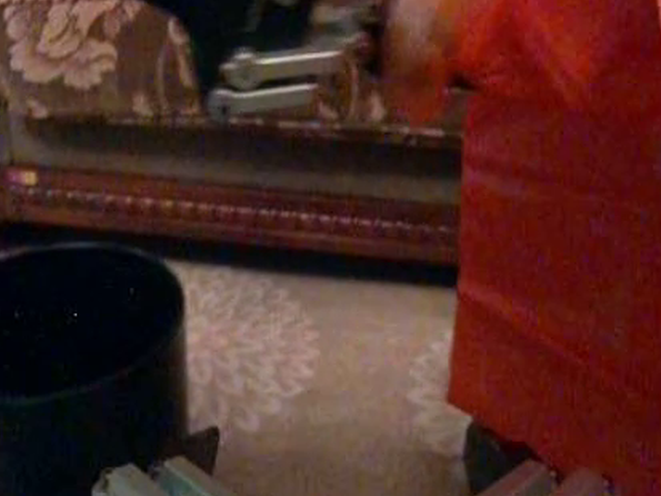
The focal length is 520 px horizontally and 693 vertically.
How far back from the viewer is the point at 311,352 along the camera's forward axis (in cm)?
91.2

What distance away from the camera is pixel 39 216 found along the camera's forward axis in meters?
1.027

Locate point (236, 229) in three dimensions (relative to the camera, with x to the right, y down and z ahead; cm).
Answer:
(-18.5, -2.6, 101.3)

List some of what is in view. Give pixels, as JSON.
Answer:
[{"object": "bag", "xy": [628, 229]}]

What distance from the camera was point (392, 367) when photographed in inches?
35.29

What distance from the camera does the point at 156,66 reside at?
86.0 centimetres

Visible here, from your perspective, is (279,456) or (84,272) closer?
(84,272)

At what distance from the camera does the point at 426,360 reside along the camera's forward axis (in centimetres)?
91.8

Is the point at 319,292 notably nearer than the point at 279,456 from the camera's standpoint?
No

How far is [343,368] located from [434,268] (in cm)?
38.7

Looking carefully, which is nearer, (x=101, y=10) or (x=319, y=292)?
(x=101, y=10)

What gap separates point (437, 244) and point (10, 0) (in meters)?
0.813

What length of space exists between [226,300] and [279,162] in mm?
230

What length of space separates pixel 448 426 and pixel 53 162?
0.821m

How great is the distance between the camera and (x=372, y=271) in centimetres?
114.9

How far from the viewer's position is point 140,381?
408 mm

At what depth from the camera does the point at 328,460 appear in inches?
28.57

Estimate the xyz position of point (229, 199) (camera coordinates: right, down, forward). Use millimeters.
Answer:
(-196, -70, 1004)
